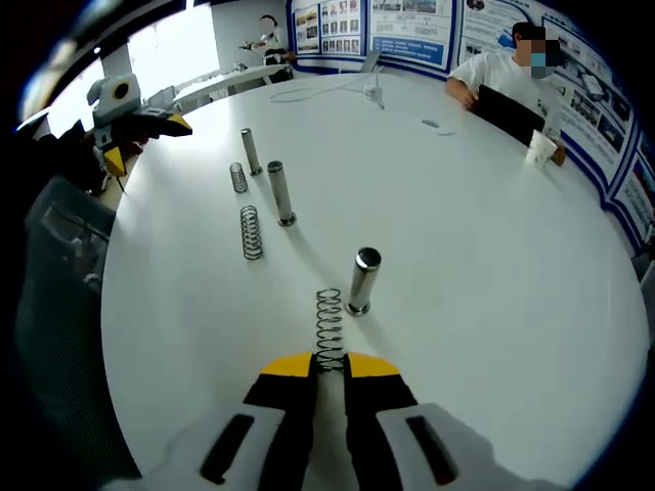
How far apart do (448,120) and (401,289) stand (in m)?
0.472

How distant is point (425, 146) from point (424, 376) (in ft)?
1.000

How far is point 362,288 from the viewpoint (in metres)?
0.108

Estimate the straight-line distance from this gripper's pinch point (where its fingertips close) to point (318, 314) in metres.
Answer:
0.028

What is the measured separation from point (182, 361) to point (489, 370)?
220mm

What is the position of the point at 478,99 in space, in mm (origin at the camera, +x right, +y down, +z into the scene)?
(451, -471, 418)

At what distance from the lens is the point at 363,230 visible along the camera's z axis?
0.180 m

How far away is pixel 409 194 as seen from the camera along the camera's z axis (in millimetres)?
207

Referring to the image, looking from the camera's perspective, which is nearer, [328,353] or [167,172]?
[328,353]

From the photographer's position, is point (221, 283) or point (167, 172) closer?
point (221, 283)

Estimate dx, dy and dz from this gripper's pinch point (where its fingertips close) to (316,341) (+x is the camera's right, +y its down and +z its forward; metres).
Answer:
(-0.013, -0.006, 0.002)

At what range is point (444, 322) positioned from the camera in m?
0.131

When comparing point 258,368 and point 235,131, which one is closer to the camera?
point 258,368

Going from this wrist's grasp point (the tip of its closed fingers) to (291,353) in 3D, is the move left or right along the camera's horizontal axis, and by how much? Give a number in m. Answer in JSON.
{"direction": "left", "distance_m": 0.029}

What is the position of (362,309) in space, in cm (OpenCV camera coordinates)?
(2.0, 3.7, 13.6)

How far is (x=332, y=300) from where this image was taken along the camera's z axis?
144 millimetres

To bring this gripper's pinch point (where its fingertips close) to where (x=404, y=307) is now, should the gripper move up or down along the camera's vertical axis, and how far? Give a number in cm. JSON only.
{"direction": "up", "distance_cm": 2.4}

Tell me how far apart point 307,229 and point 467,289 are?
14.1 centimetres

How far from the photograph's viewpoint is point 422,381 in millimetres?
109

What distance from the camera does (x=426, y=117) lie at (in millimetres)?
376

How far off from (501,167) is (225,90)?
437.0cm

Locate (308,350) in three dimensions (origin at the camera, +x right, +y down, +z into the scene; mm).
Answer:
(-14, 60, 124)

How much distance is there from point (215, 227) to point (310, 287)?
4.54 inches

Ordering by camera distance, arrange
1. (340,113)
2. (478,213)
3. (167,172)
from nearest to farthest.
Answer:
(478,213) → (167,172) → (340,113)

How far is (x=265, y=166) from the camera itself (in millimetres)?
246

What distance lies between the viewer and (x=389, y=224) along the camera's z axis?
0.183 m

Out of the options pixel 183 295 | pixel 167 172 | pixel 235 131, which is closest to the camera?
pixel 183 295
